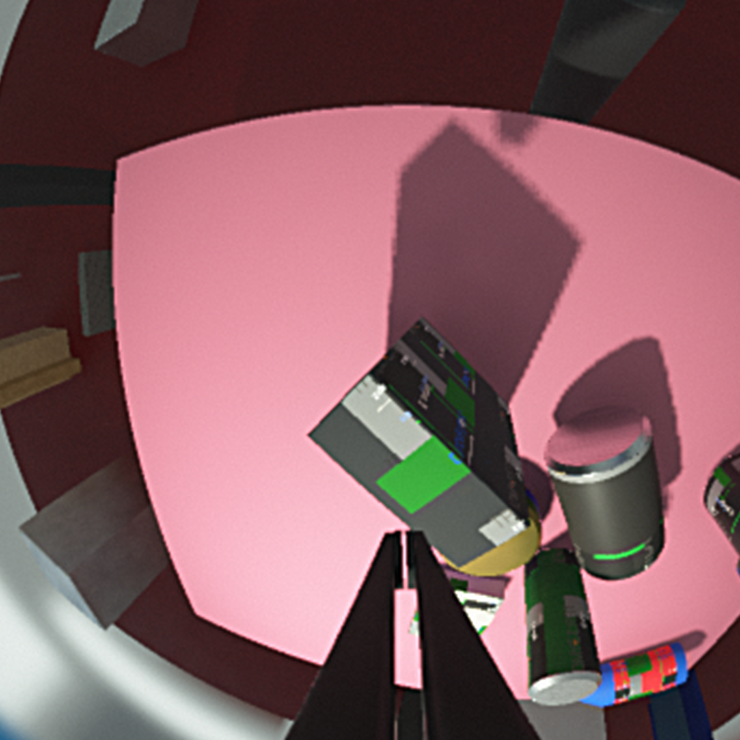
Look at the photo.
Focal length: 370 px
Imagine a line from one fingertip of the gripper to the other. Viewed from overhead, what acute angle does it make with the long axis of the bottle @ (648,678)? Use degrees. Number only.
17
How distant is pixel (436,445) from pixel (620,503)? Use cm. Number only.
14
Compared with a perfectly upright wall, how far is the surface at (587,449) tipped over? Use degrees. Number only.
0
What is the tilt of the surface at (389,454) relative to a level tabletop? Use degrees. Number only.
0
